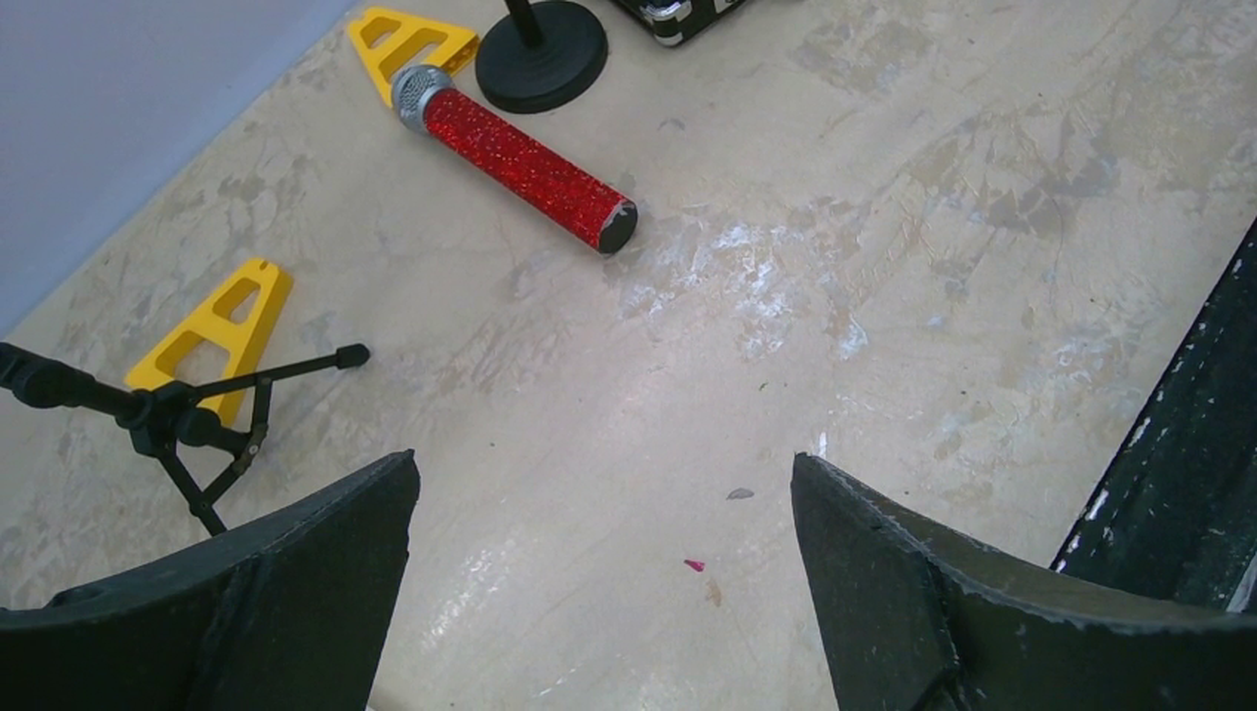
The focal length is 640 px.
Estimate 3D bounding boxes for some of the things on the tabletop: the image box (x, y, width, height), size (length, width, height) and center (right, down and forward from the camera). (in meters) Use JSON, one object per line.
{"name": "red glitter microphone", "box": [391, 65, 246, 190], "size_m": [0.218, 0.043, 0.047], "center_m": [-0.082, -0.136, 0.451]}

